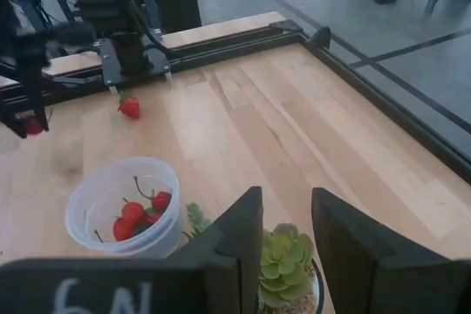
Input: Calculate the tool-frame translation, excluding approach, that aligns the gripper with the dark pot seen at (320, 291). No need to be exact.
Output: In the gripper's own frame, pointing the fingers straight at the dark pot seen at (320, 291) calls for a shift of 4 centimeters to the right and 13 centimeters down.
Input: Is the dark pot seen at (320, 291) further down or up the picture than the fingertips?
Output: In the picture, the dark pot seen at (320, 291) appears further down.
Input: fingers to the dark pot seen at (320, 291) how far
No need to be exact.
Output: The fingertips are 16 centimeters from the dark pot seen at (320, 291).
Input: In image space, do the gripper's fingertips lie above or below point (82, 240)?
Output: The gripper's fingertips appear above point (82, 240) in the 2D image.
